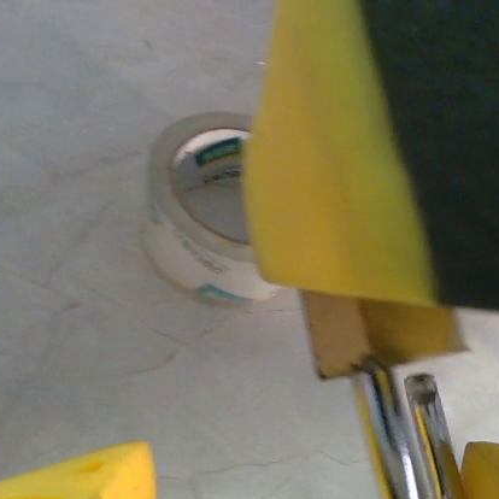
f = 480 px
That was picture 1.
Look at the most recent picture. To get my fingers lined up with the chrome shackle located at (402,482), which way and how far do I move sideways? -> Right: 16 mm.
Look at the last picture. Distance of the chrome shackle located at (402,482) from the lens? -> ~81 mm.
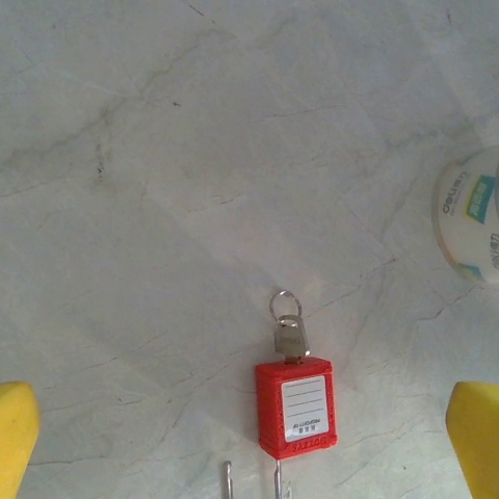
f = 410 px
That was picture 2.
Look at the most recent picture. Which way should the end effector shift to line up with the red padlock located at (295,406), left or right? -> Right.
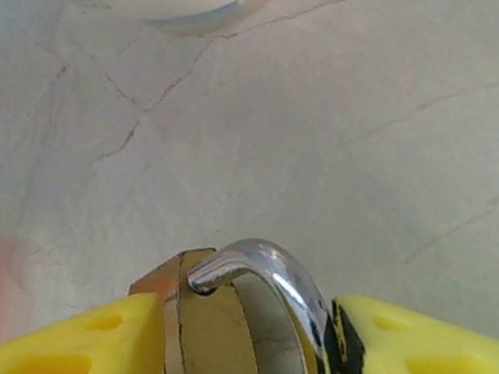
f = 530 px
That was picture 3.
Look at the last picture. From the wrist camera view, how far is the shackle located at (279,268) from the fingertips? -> ~12 mm.
